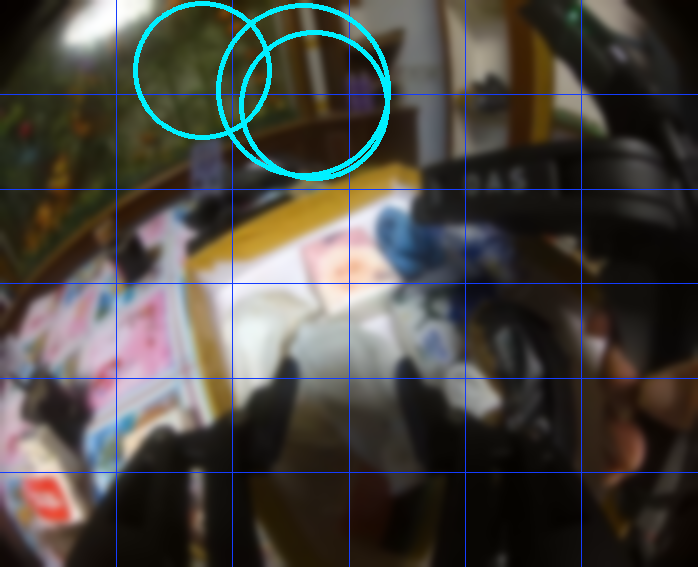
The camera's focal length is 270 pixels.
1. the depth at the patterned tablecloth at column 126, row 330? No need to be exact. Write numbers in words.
twenty-two centimetres
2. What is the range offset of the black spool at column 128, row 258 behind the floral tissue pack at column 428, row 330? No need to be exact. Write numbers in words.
twelve centimetres
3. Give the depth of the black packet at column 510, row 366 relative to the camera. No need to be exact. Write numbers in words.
ten centimetres
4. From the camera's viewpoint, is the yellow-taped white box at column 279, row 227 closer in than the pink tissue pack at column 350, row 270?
no
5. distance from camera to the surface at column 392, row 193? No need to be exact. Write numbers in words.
twenty-eight centimetres
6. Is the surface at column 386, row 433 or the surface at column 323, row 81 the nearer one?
the surface at column 386, row 433
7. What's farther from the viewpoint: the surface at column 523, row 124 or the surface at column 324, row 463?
the surface at column 523, row 124
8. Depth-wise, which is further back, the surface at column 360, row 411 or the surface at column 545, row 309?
the surface at column 545, row 309
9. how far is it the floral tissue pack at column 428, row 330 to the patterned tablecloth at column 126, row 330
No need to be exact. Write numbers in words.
thirty centimetres
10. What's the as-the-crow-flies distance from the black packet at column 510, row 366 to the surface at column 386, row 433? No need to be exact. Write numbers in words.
six centimetres
